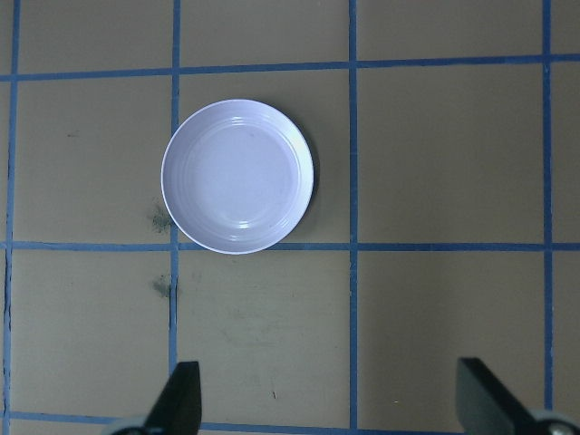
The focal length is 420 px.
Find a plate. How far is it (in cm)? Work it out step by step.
Location: (238, 172)
Endpoints: (237, 100), (237, 253)
Span in the image = 253 - 100 = 153 px
Real span ≈ 19.5 cm
Depth = focal length × real span / span in the image = 420 × 19.5 / 153 = 53.5 cm
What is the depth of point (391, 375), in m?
0.528
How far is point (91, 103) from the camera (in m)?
0.577
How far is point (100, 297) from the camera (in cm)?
56.7
